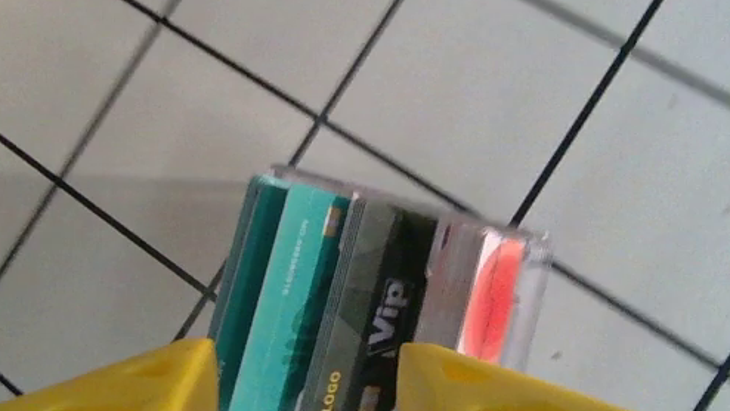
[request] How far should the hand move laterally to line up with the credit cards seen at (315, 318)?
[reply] 0.5 centimeters to the right.
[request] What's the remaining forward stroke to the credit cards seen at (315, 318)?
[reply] 10.0 centimeters.
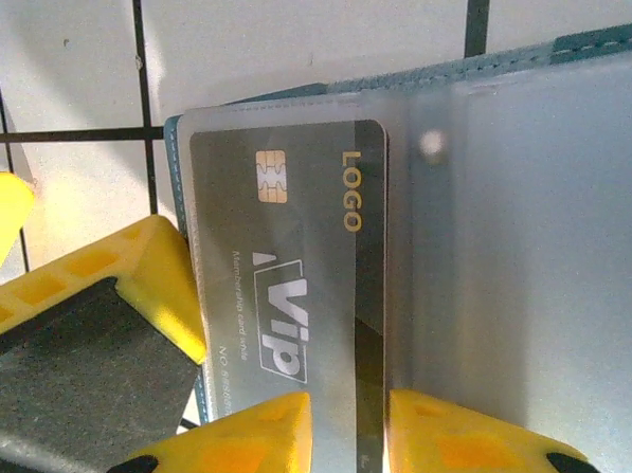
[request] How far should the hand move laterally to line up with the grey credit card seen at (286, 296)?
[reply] 1.4 centimeters to the left.
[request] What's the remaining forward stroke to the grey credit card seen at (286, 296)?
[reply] 1.3 centimeters.
